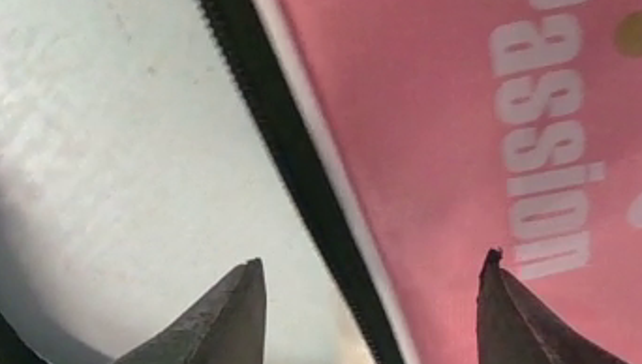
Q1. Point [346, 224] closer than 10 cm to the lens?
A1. No

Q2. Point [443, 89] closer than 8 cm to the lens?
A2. No

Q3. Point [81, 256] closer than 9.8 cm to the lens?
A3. No

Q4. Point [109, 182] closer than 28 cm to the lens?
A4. Yes

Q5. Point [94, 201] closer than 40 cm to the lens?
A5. Yes

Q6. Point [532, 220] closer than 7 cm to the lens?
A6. No

